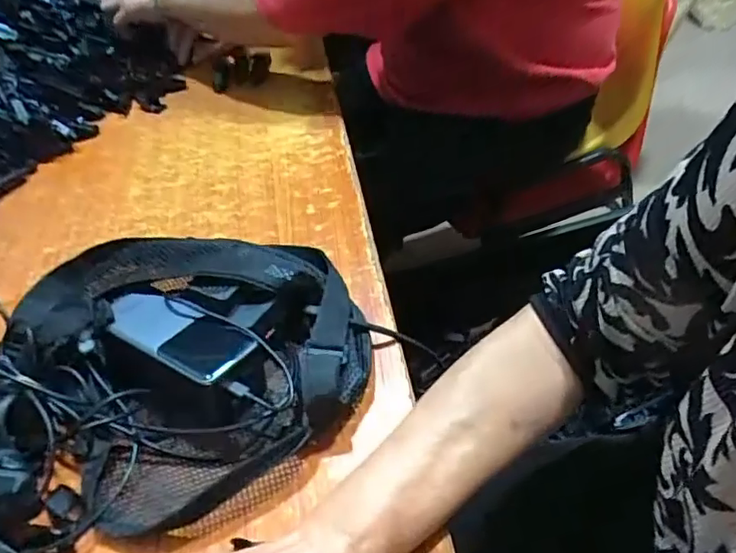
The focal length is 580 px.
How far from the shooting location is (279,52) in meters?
0.830

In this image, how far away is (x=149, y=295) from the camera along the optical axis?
457 mm

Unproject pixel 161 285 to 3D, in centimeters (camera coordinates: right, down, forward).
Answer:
(-16.2, 0.7, 46.0)

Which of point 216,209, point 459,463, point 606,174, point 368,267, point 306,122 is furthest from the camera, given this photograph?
point 606,174

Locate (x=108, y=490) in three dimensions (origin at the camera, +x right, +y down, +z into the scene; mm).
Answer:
(-178, 147, 401)

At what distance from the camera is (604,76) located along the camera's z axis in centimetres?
85.1

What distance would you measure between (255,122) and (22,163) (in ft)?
0.922

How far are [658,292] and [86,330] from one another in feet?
1.252

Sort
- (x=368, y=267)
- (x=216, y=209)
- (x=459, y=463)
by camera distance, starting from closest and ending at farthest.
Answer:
(x=459, y=463) < (x=368, y=267) < (x=216, y=209)

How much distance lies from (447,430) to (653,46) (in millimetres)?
797

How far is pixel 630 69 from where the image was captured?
2.901ft

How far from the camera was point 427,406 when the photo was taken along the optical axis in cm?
37.5

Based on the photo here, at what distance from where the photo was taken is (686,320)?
316 mm

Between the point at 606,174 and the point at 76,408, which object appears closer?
the point at 76,408

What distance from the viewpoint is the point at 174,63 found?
33.41 inches

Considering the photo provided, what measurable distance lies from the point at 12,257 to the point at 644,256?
577mm

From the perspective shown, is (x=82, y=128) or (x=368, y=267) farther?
(x=82, y=128)

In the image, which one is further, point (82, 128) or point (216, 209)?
point (82, 128)

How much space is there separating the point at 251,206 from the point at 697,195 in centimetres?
43.8

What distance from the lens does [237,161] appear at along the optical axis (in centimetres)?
68.7

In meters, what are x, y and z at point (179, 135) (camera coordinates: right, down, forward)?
(-0.237, -0.177, 0.738)

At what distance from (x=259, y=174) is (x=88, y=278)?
0.229m

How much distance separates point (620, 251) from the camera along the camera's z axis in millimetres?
345
